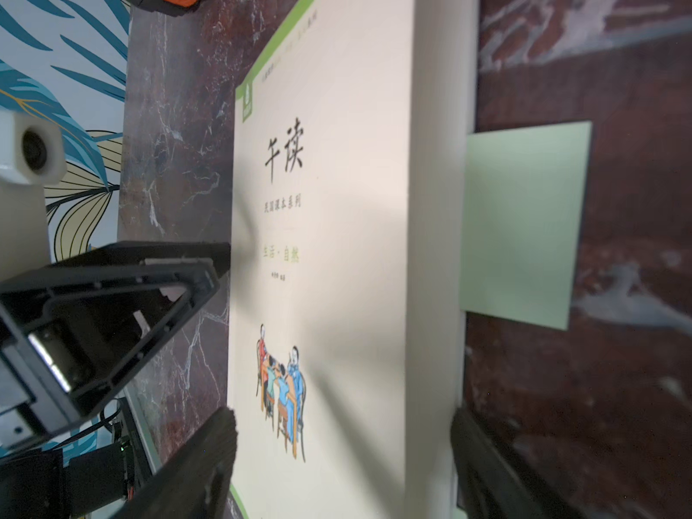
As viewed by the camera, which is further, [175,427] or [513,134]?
[175,427]

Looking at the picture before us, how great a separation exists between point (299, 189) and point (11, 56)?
625 mm

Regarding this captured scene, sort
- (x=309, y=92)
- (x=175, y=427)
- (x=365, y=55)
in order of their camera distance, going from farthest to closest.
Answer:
1. (x=175, y=427)
2. (x=309, y=92)
3. (x=365, y=55)

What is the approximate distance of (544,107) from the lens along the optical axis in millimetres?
84

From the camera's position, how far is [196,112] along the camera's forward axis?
268 millimetres

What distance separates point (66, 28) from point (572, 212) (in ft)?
2.383

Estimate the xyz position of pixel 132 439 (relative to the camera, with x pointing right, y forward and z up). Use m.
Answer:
(-0.286, 0.390, -0.224)

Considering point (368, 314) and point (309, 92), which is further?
point (309, 92)

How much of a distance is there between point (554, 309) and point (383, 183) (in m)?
0.058

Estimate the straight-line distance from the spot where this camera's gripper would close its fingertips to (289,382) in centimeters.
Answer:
4.8

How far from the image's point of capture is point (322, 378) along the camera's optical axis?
0.113m

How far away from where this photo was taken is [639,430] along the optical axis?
0.234 ft

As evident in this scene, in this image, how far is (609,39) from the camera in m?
0.074

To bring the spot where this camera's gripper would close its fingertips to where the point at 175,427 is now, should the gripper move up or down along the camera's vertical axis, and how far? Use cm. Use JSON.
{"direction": "down", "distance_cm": 11.1}

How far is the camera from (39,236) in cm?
15.7

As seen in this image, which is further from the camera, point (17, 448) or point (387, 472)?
point (17, 448)

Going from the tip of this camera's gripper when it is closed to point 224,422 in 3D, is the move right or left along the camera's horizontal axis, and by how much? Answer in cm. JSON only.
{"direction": "left", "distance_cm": 3.6}

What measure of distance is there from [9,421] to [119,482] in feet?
1.104

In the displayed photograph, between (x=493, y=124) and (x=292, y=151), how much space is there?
85mm

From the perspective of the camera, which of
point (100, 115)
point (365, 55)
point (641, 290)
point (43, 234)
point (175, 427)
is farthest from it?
point (100, 115)

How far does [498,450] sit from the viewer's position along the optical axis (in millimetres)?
74

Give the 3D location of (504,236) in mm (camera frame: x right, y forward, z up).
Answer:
(48, 89, 7)

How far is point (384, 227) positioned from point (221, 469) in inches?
3.21

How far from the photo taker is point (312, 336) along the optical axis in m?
0.120

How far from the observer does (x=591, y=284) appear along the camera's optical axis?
3.04 inches

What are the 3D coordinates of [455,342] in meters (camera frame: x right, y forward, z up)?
(0.035, 0.094, -0.025)

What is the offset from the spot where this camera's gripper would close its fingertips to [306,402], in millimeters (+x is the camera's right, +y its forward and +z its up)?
(-16, 27, -7)
